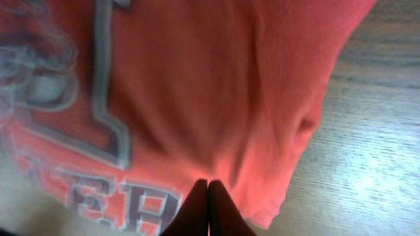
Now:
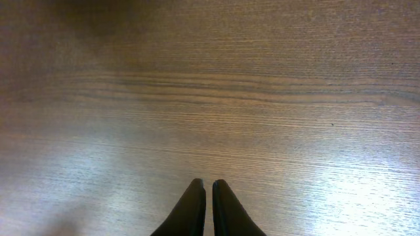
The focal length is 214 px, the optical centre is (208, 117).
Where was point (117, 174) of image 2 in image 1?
[87, 173]
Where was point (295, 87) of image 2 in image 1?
out of view
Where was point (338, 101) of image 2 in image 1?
out of view
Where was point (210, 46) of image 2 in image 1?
out of view
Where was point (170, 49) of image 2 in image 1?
out of view
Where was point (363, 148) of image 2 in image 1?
out of view
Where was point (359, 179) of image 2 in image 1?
out of view
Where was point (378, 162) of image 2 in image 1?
out of view
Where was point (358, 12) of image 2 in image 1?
out of view
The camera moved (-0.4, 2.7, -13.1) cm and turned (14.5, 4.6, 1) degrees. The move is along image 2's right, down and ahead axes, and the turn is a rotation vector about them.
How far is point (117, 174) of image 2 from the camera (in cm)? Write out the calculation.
Match in image 1: (87, 173)
Lens distortion: small
With the camera's turn undone = (87, 173) rotated by (-14.5, -4.6, -1) degrees = (49, 244)
Parallax in y = 244 − 174 = 70 px
Pixels from centre = 244 − 117 = 127 px
Depth = (focal length × move down − pixels from centre × move ahead) / parallax = (214 × 2.7 − 127 × (-13.1)) / 70 = (577.8 − (-1663.7)) / 70 = 2241.5 / 70 = 32.0 cm
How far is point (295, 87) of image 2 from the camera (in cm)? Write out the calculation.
Match in image 1: out of view, so can't triangulate
Depth ≈ 23.7 cm
